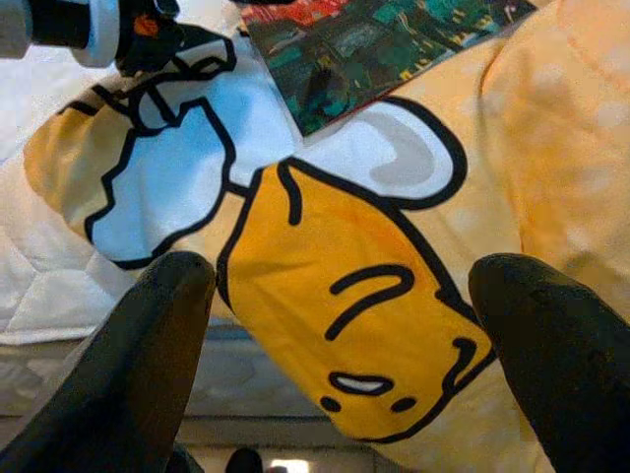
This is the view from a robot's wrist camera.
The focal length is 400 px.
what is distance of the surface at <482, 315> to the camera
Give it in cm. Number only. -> 9.8
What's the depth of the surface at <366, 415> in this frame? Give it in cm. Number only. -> 20.4
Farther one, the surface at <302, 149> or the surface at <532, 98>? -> surface at <302, 149>
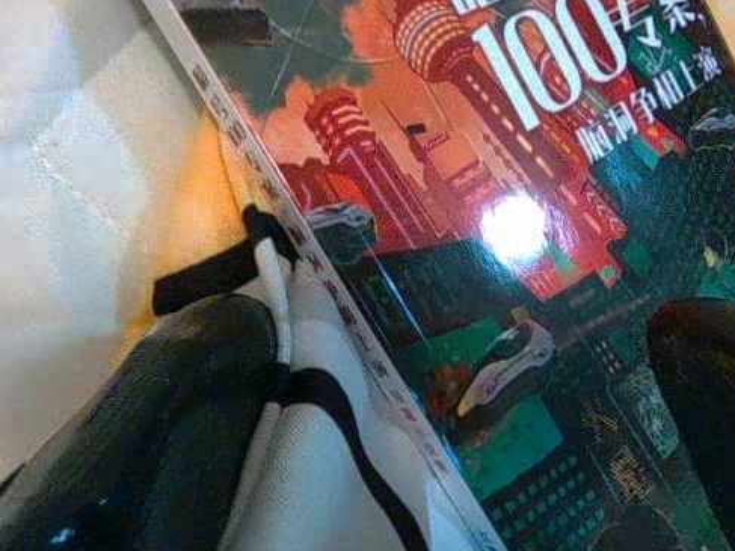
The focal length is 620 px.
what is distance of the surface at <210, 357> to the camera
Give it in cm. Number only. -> 7.6
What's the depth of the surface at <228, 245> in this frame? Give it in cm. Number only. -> 11.1
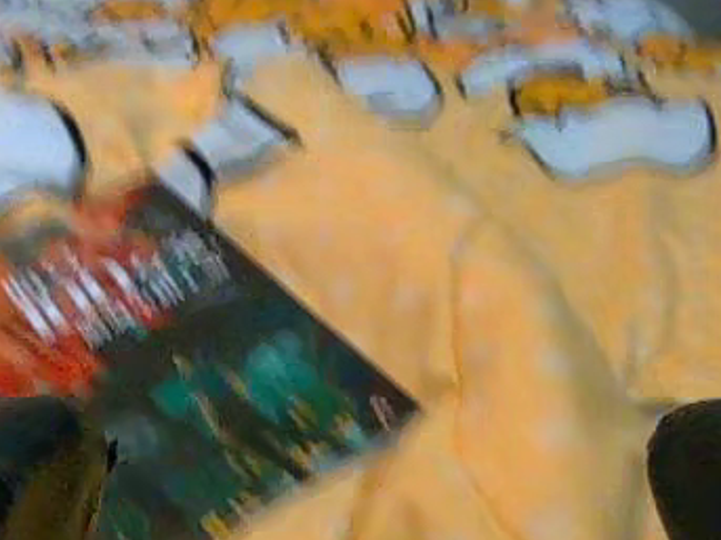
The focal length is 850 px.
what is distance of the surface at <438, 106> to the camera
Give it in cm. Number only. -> 57.5
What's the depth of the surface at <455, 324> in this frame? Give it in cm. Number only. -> 28.1
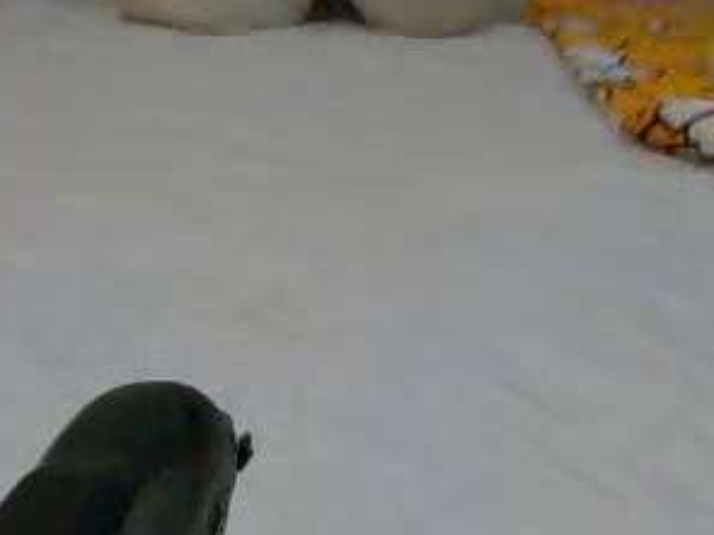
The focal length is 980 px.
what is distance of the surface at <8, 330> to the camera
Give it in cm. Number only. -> 50.0
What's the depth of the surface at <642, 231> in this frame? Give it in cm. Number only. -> 63.3
